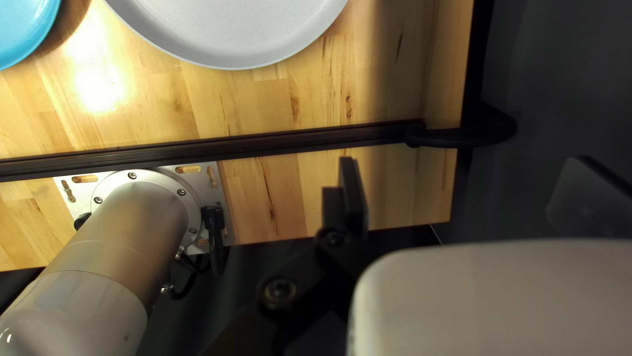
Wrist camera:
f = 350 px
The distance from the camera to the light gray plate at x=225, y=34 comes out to 33.6 cm.
